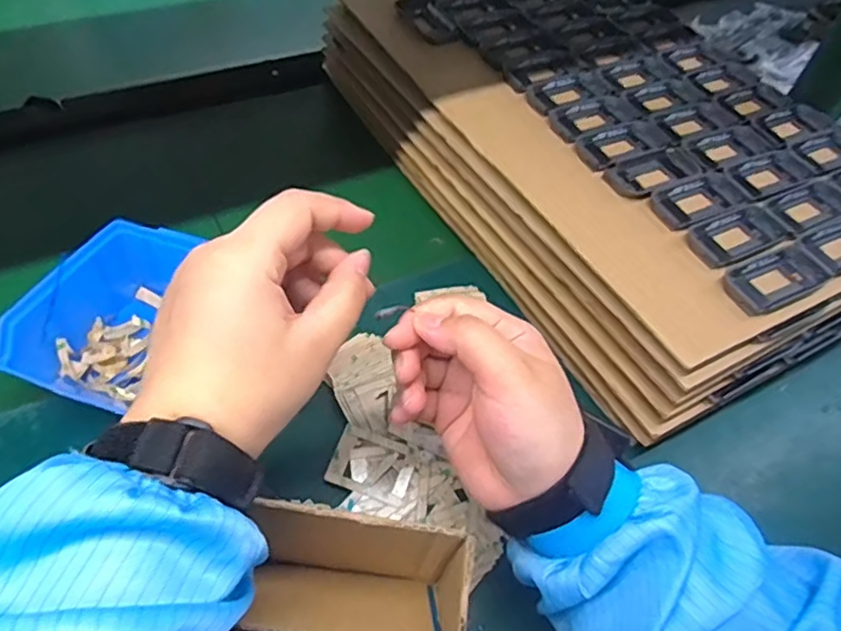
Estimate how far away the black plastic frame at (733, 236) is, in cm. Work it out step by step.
Edge pixels: (695, 253), (778, 220)
True size ≈ 6.5 cm
Apparent size = √((778 − 695)² + (253 − 220)²) = 89 px
Focal length ≈ 630 px
Distance = focal length × true size ÷ apparent size = 630 × 6.5 ÷ 89 = 46.0 cm
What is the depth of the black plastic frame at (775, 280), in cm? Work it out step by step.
Edge pixels: (732, 298), (815, 262)
True size ≈ 6.4 cm
Apparent size = √((815 − 732)² + (298 − 262)²) = 90 px
Distance = focal length × true size ÷ apparent size = 630 × 6.4 ÷ 90 = 44.8 cm
